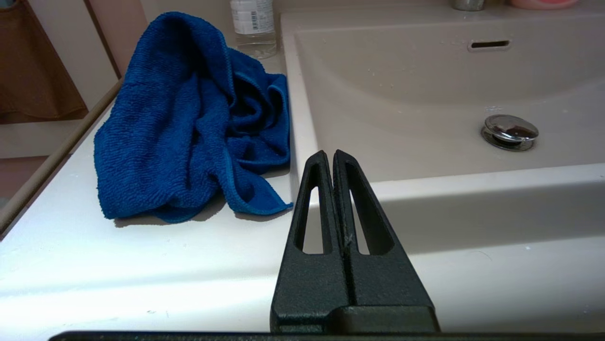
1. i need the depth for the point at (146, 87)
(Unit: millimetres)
233
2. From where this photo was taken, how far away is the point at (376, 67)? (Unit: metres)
0.468
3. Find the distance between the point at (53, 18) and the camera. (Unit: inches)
19.1
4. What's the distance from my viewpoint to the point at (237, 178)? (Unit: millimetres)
228
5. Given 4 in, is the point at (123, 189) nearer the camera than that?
No.
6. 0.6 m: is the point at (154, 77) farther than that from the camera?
No.
